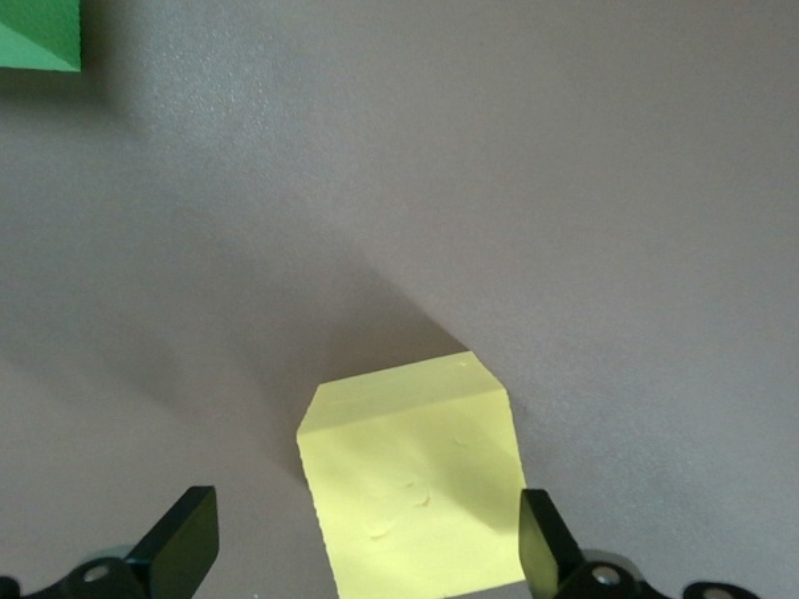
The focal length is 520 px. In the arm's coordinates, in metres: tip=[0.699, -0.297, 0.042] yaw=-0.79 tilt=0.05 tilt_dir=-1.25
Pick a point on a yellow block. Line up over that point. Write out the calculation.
Yellow block: pixel (416, 497)
Where the gripper would land: (368, 517)
Error right in the picture ≈ 0.015 m
Error up in the picture ≈ 0.012 m
Picture right, in the arm's axes = (cos(yaw), sin(yaw)) = (cos(-0.79), sin(-0.79)) = (0.704, -0.710)
Picture up, in the arm's axes = (-sin(yaw), cos(yaw)) = (0.710, 0.704)
Move = error right · picture right + error up · picture up = 0.015 · (0.704, -0.710) + 0.012 · (0.710, 0.704) = (0.019, -0.002) m
Goal = tip + move = (0.699, -0.297) + (0.019, -0.002) = (0.718, -0.299) m
Length of the move = √(0.019² + (-0.002)²) = 0.019 m
Already lined up (within 0.02 m)? 0.019 < 0.02, so yes
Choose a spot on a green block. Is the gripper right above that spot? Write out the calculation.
Green block: pixel (25, 35)
Where the gripper would land: (368, 517)
Error right in the picture ≈ -0.104 m
Error up in the picture ≈ 0.154 m
Picture right, in the arm's axes = (cos(yaw), sin(yaw)) = (cos(-0.79), sin(-0.79)) = (0.704, -0.710)
Picture up, in the arm's axes = (-sin(yaw), cos(yaw)) = (0.710, 0.704)
Move = error right · picture right + error up · picture up = -0.104 · (0.704, -0.710) + 0.154 · (0.710, 0.704) = (0.036, 0.182) m
Goal = tip + move = (0.699, -0.297) + (0.036, 0.182) = (0.735, -0.115) m
Length of the move = √(0.036² + 0.182²) = 0.186 m
Lined up (within 0.02 m)? 0.186 ≥ 0.02, so no
